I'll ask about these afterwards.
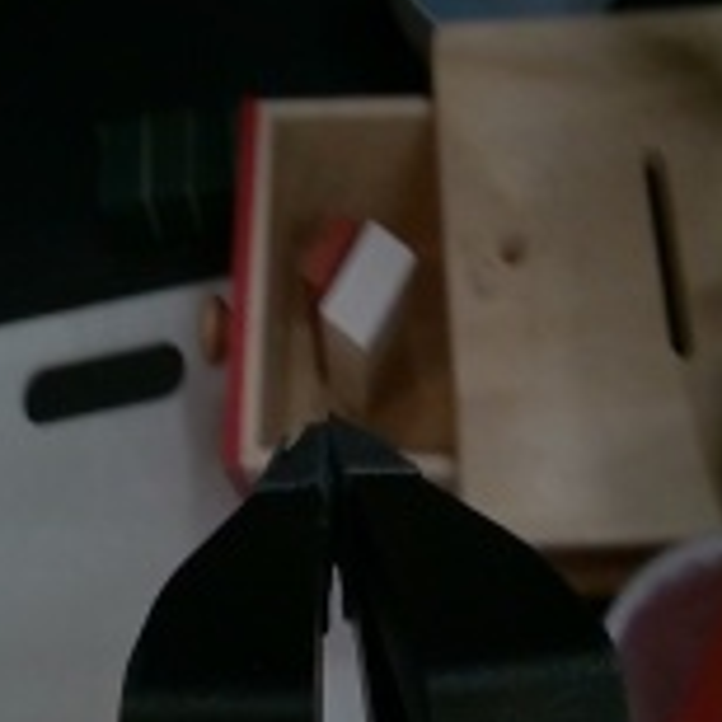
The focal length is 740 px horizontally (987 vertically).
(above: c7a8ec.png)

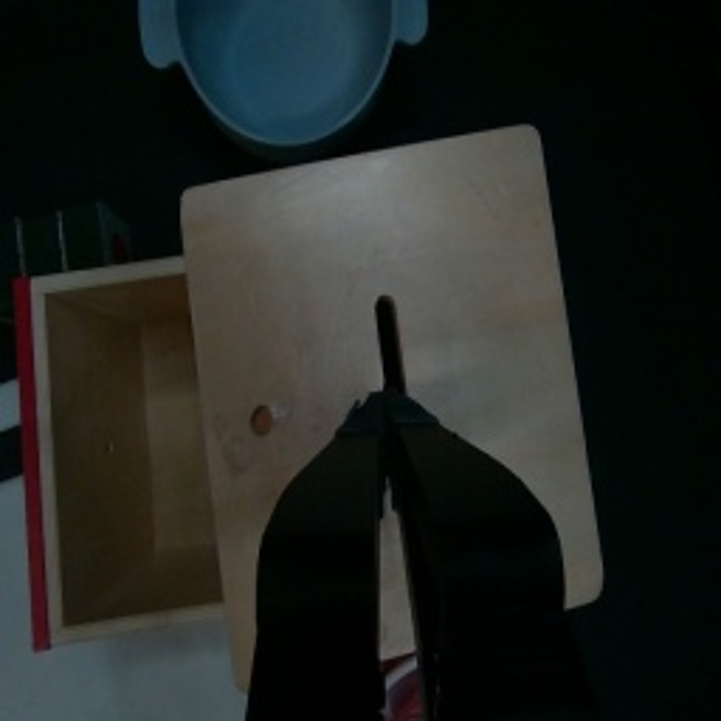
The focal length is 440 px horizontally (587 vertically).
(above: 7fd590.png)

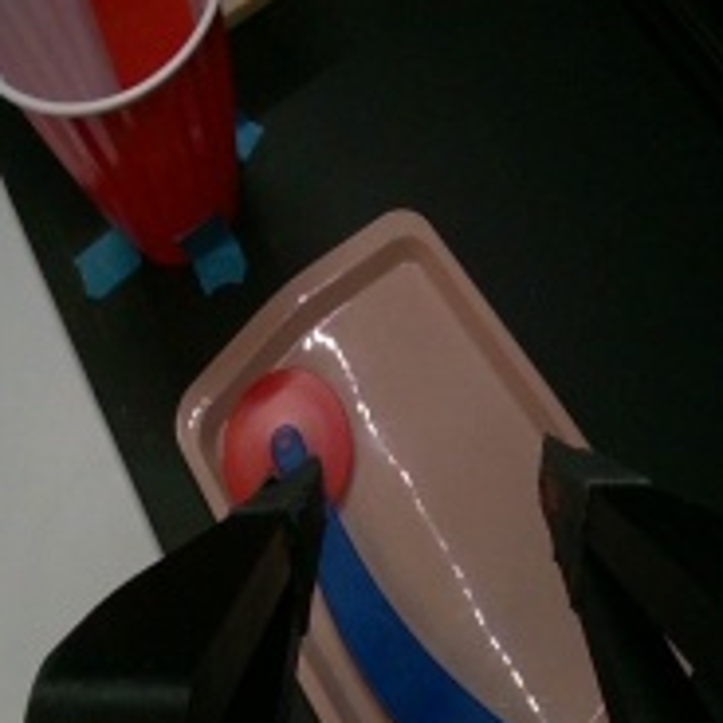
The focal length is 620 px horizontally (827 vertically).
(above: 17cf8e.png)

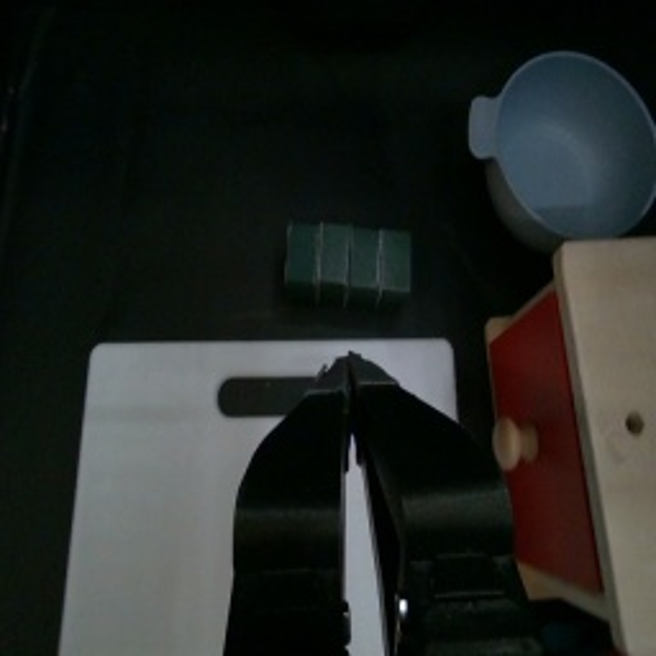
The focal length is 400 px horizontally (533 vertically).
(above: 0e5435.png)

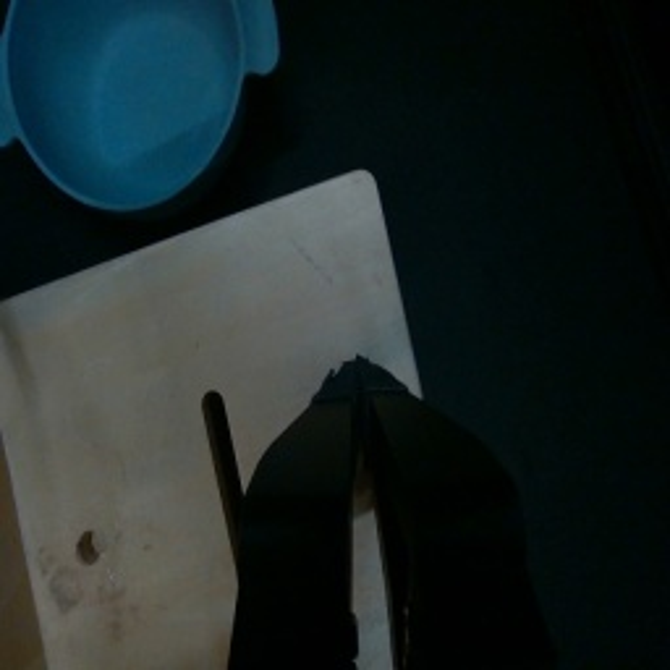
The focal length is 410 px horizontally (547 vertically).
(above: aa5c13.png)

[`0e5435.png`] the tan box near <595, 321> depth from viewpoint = 8.2 inches
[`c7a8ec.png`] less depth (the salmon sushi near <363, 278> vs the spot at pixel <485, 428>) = The spot at pixel <485, 428>
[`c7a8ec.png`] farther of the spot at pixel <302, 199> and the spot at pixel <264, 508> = The spot at pixel <302, 199>
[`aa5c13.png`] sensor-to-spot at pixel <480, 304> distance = 10.3 inches
